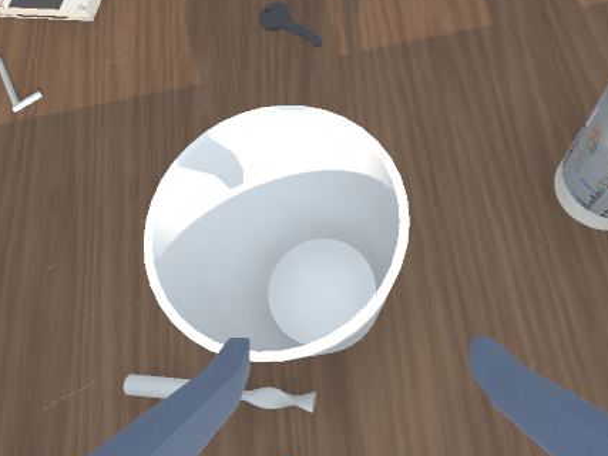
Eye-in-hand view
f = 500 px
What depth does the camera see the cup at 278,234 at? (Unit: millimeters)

253 mm.

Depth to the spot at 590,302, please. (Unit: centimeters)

23.6 cm.

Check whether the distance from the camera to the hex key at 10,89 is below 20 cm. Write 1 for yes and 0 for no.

0

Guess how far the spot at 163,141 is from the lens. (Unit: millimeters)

316 mm.

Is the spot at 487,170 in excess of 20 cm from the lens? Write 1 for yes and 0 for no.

1

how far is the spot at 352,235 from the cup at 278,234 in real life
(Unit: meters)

0.037 m.

